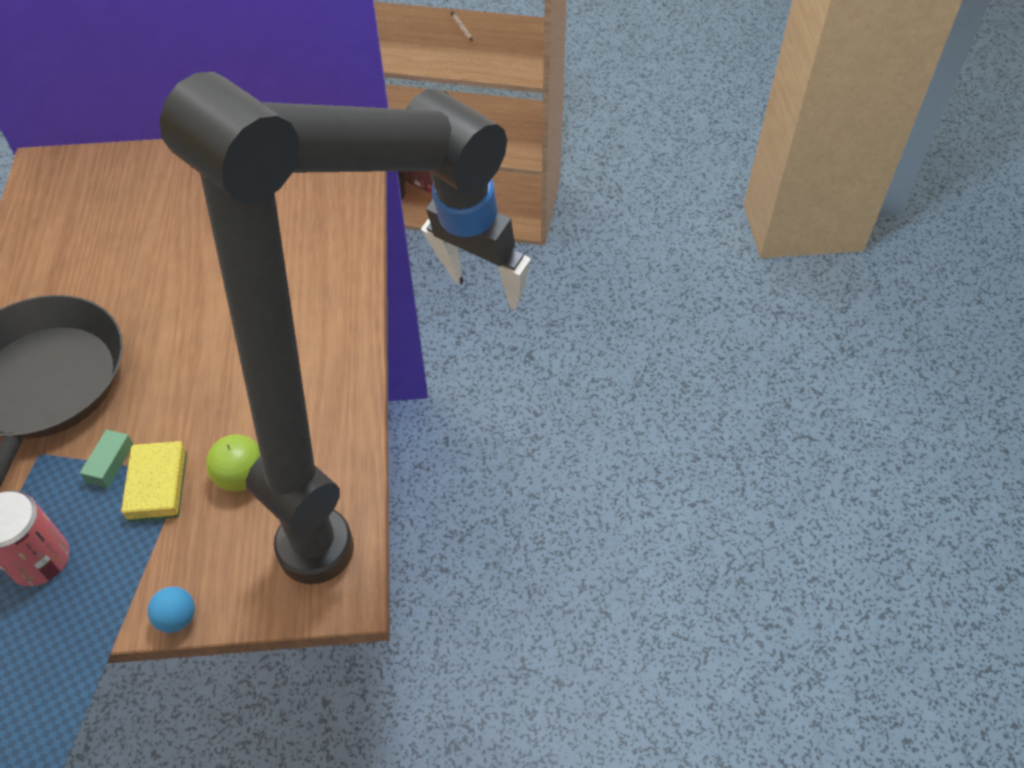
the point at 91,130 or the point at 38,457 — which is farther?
the point at 91,130

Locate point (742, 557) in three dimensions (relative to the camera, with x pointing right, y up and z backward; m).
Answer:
(0.487, -0.367, -2.103)

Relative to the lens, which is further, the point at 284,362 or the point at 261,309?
the point at 284,362

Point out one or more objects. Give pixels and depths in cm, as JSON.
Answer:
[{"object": "sponge", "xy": [154, 481], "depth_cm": 125.7}, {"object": "block", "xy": [106, 458], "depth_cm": 128.1}]

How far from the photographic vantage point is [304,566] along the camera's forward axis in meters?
1.178

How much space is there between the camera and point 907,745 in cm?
187.1

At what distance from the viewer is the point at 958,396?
7.676ft

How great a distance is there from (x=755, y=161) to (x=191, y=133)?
2.084 meters

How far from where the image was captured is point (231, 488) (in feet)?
4.087

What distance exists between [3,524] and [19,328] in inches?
15.74

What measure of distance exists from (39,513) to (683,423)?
58.70 inches

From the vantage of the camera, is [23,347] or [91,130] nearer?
[23,347]

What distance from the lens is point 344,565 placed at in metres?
1.203

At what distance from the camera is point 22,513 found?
1.138m

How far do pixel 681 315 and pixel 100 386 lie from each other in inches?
59.36

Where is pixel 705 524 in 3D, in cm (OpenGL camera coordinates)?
(41.8, -30.3, -215.0)

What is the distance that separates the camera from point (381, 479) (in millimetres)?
1287

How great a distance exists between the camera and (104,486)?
1281mm
